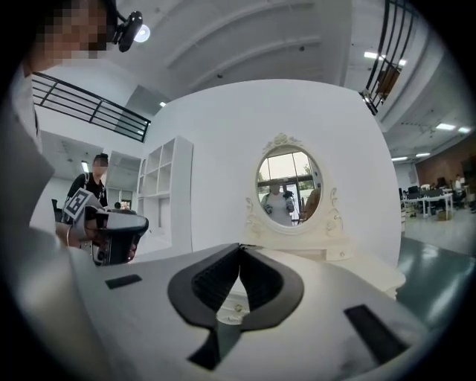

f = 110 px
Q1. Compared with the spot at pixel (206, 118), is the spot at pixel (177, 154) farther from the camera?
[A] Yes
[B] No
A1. B

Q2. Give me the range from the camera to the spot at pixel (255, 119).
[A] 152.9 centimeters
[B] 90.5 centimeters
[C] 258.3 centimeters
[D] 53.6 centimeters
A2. B

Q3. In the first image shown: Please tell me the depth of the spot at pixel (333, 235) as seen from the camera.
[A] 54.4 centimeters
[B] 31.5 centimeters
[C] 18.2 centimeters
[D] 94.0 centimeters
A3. A

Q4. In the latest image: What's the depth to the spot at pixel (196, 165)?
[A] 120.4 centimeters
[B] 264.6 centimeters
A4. A

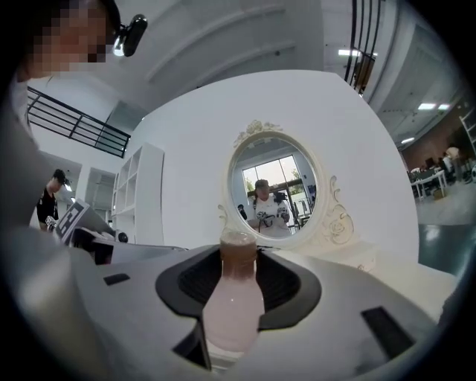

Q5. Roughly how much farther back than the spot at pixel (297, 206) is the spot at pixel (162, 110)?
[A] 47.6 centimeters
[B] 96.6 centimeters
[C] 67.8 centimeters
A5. B

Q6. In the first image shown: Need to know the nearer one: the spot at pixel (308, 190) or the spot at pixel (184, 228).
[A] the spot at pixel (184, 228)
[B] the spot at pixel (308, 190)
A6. B

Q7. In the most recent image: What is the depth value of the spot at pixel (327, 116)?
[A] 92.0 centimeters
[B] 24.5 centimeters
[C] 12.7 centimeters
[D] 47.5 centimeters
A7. D

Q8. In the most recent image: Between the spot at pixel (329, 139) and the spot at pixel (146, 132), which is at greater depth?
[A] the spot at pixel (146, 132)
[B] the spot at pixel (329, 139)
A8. A

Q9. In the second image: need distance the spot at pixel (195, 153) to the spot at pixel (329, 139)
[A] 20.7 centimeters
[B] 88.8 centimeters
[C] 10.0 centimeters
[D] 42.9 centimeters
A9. B

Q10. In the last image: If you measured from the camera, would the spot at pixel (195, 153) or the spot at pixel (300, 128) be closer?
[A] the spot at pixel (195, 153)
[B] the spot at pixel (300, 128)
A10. B

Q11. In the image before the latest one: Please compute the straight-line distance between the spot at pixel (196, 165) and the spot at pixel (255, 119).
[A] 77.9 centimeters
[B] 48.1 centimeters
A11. A

